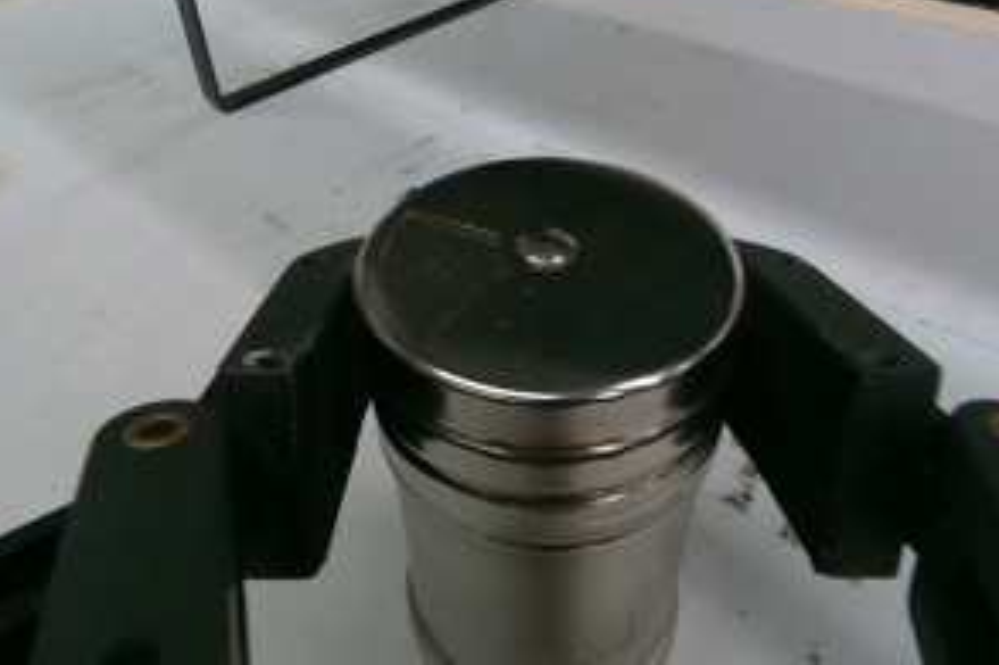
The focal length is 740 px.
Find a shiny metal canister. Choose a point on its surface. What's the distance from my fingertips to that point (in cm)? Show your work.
Where the fingertips would meet: at (531, 296), depth ~ 11.2 cm
Shiny metal canister: at (550, 284), depth ~ 7.9 cm
Forward = object depth - fingertip depth = 7.9 - 11.2 = -3.3 cm
Right of the fingertips ~ -0.1 cm
Down from the fingertips ~ -0.3 cm
Straight-line distance = sqrt(forward**2 + right**2 + down**2) = sqrt((-3.3)**2 + (-0.1)**2 + (-0.3)**2) = 3.3 cm
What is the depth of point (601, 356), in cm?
7.1
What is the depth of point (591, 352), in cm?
7.2
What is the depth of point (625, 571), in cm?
8.2
